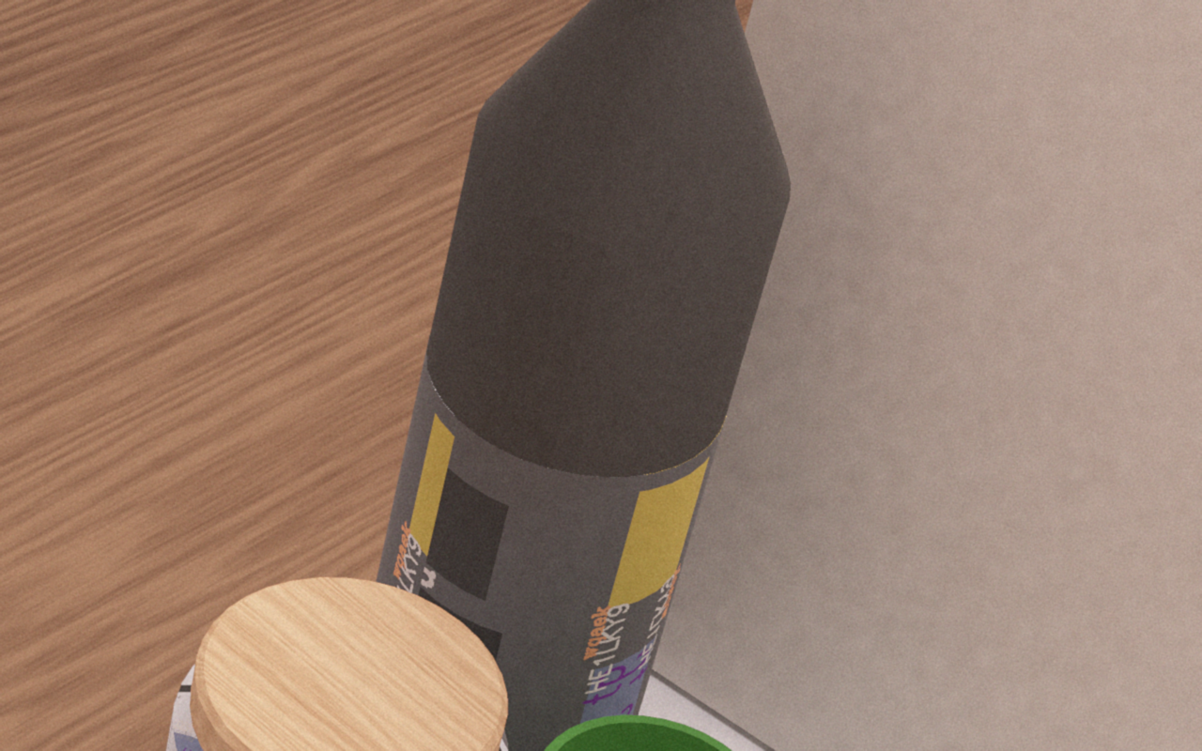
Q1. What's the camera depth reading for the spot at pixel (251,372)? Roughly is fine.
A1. The distance between the lens and the spot at pixel (251,372) is 2354mm.

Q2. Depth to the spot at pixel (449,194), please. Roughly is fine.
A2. The spot at pixel (449,194) sits 2576mm from the camera.

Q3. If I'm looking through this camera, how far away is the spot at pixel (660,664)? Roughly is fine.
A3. The spot at pixel (660,664) lies at roughly 1070mm from the camera.

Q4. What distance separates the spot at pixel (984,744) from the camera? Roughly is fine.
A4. The spot at pixel (984,744) sits 1001mm from the camera.

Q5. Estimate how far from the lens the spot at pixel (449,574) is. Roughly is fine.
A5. The spot at pixel (449,574) is at a depth of 938mm.

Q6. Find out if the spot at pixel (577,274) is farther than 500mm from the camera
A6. Yes.

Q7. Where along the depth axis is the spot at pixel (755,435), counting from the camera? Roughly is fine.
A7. The spot at pixel (755,435) lies at roughly 1004mm from the camera.

